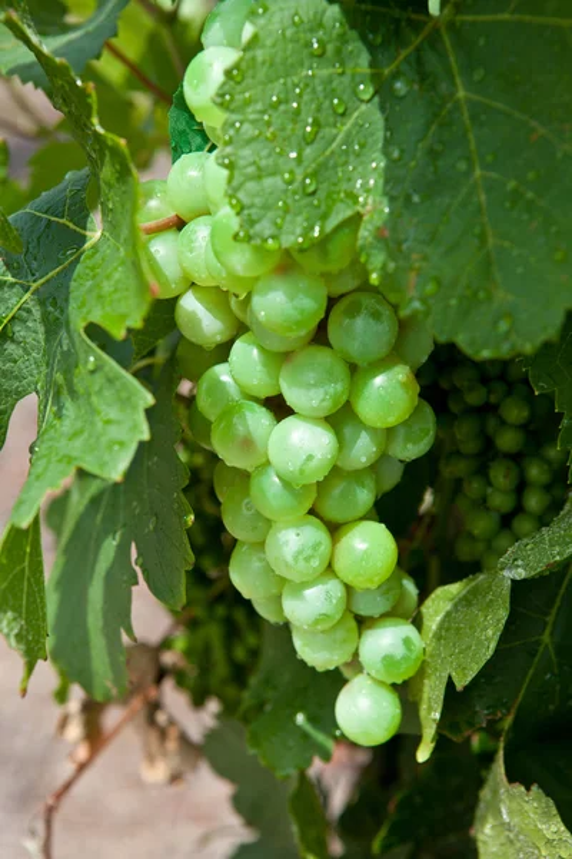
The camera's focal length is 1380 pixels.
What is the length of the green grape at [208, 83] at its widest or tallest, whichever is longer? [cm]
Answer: 1.6 cm
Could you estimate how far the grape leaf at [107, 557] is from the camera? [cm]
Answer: 40.2 cm
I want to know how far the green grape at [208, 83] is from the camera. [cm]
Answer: 30.3 cm
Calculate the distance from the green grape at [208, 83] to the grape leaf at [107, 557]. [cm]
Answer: 15.4 cm
